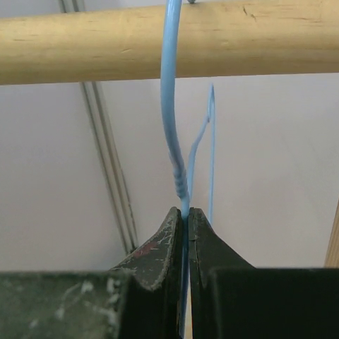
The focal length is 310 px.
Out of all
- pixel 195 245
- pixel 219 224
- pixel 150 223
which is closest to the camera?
pixel 195 245

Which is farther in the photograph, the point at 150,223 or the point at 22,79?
the point at 150,223

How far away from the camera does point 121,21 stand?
120 millimetres

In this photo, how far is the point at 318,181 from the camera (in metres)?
0.407

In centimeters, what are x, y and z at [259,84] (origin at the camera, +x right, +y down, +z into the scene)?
(12.4, -11.7, 41.2)

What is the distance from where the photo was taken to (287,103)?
394 millimetres

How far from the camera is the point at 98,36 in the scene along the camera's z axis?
0.122 metres

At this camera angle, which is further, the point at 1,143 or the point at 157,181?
the point at 157,181

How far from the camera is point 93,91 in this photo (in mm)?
626

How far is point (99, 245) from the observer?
0.771 meters

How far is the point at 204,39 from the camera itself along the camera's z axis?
11.1cm

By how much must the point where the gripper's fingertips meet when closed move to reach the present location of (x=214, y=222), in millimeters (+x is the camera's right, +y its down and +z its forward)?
(80, 83, 442)

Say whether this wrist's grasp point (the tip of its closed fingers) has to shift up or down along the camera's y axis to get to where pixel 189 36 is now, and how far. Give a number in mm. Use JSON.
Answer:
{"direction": "up", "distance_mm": 70}

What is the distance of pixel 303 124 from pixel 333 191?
0.102 meters

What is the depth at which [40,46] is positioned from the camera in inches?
5.05

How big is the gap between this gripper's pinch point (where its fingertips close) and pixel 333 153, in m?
0.309

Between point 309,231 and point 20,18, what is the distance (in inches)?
17.69

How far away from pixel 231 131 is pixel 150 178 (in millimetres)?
255

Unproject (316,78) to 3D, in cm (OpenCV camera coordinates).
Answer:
(17.9, -11.1, 35.6)

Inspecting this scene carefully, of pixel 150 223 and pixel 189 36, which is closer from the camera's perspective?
pixel 189 36

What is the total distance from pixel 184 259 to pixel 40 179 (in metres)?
0.562

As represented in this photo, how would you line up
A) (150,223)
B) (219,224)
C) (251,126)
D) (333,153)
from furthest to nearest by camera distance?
(150,223), (219,224), (251,126), (333,153)

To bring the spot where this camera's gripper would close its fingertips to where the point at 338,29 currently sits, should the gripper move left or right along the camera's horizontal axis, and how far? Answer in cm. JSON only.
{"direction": "right", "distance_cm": 4.9}

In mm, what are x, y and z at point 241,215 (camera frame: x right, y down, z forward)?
(130, 82, 533)

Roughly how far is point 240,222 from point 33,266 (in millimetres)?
432

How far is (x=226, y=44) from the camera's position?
11.0cm

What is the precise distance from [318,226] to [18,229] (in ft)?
1.761
